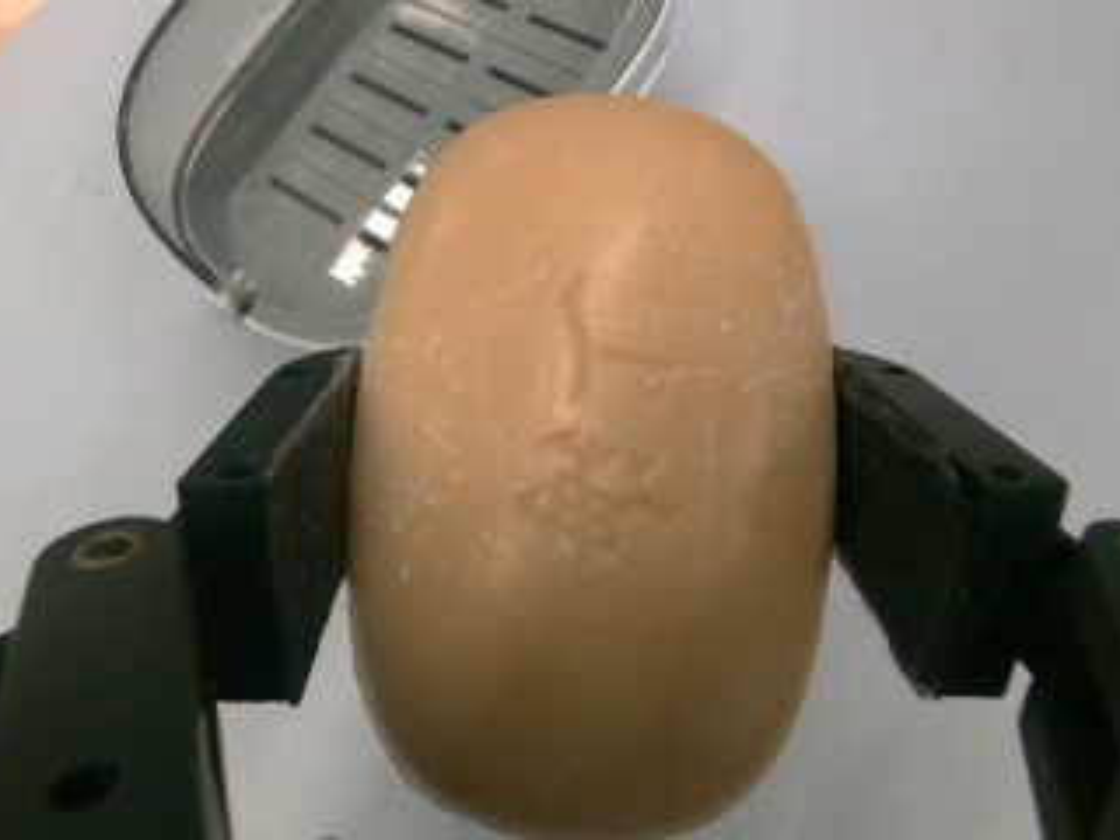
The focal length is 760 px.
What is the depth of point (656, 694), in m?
0.080
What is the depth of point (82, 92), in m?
0.217
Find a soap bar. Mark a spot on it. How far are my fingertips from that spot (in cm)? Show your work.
Where the fingertips would meet: pixel (572, 387), depth ≈ 10.8 cm
Soap bar: pixel (593, 484), depth ≈ 7.9 cm
Forward = object depth − fingertip depth = 7.9 − 10.8 = -2.9 cm
Right of the fingertips ≈ 0.1 cm
Down from the fingertips ≈ 1.1 cm
Total distance = √(forward² + right² + down²) = √((-2.9)² + 0.1² + 1.1²) = 3.1 cm
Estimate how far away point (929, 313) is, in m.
0.201
